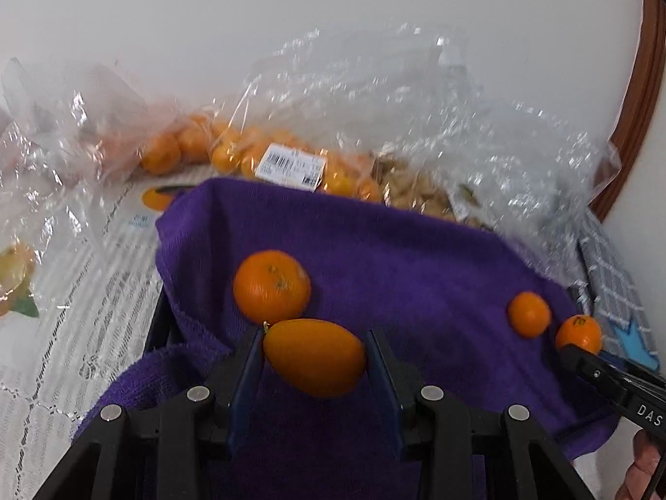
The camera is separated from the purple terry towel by 11 centimetres.
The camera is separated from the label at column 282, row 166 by 26 centimetres.
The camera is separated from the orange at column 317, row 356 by 11 centimetres.
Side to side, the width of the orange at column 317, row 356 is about 4 centimetres.
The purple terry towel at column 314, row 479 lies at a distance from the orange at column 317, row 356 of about 6 centimetres.
